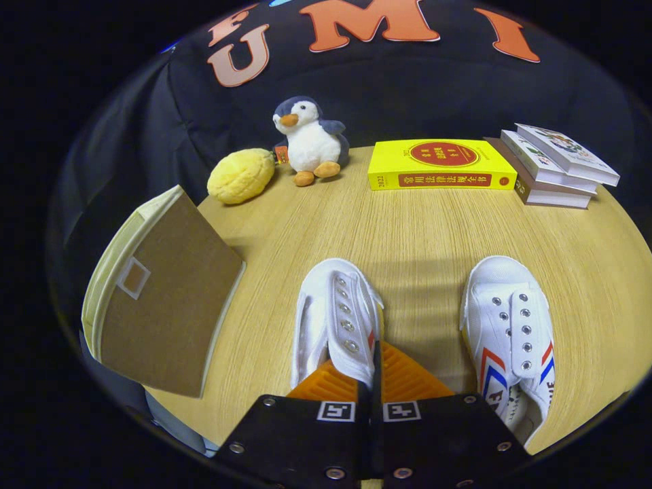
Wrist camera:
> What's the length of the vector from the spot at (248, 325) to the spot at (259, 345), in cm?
Approximately 3.5 centimetres.
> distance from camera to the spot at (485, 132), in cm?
I'd estimate 42.4 centimetres.
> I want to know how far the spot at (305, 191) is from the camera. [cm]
The depth is 43.9 centimetres.
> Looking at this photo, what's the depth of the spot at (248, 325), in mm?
Approximately 249 millimetres.
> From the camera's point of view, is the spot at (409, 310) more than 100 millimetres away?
yes
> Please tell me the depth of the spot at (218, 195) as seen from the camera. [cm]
Depth: 45.3 centimetres.
